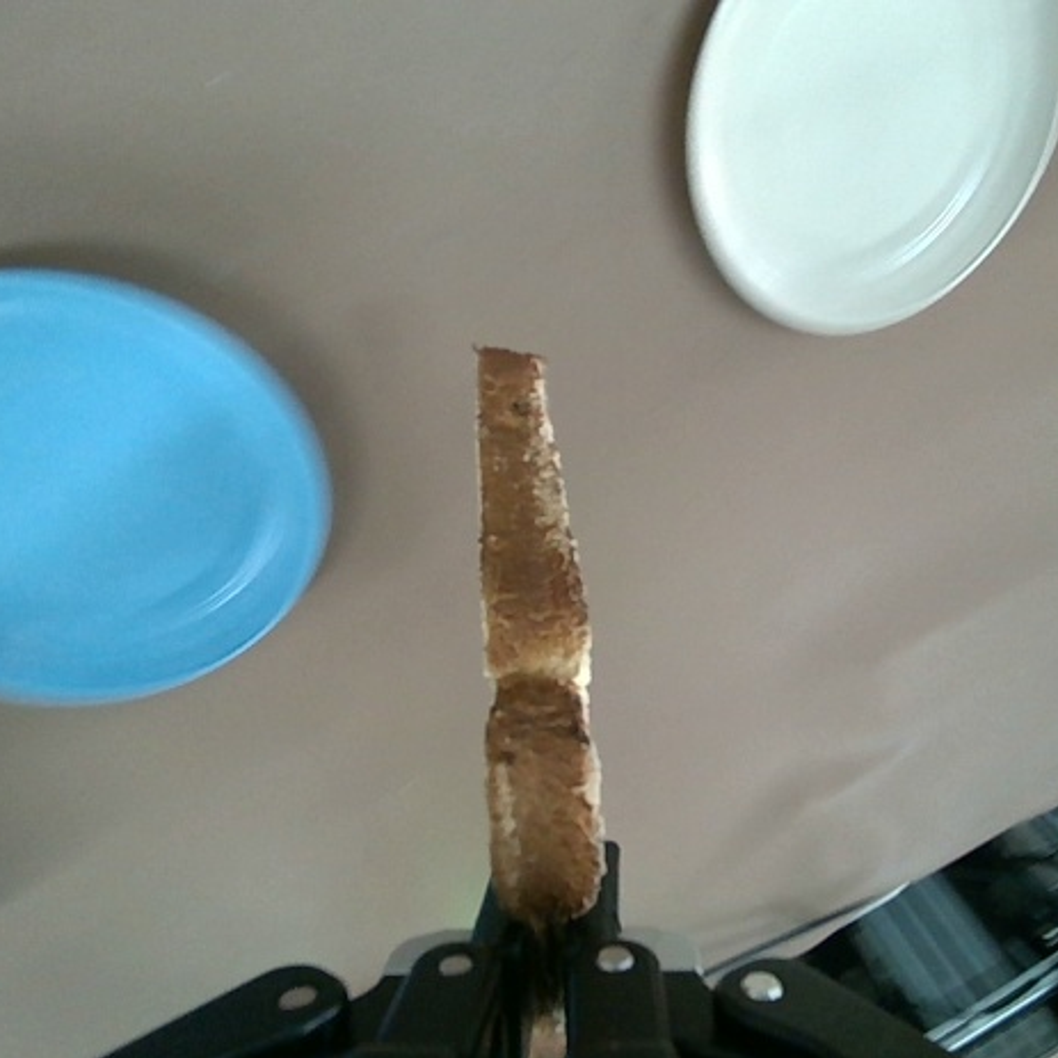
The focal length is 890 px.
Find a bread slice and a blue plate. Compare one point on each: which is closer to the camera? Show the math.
Bread slice: at (533, 606), depth: about 12.9 cm
Blue plate: at (101, 478), depth: about 38.1 cm
Depths: 12.9 < 38.1
Answer: bread slice
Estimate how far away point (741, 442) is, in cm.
50.0
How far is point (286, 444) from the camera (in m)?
0.393
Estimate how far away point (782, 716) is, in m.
0.642
